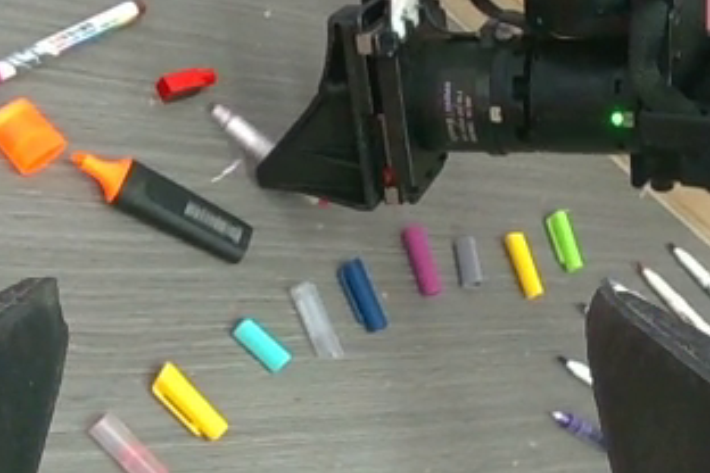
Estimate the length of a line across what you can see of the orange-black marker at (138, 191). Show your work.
Real size: about 9.8 cm
Edge pixels: (72, 158), (247, 245)
Size in pixels = sqrt((247 - 72)^2 + (245 - 158)^2) = 195 px
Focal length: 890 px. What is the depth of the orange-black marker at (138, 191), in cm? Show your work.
Distance = focal length * real size / size in pixels = 890 * 9.8 / 195 = 44.7 cm
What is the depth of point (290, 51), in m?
0.56
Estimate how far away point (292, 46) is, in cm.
56.1
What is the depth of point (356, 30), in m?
0.40
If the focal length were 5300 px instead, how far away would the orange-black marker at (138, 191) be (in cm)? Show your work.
Distance = focal length * real size / size in pixels = 5300 * 9.8 / 195 = 266.4 cm
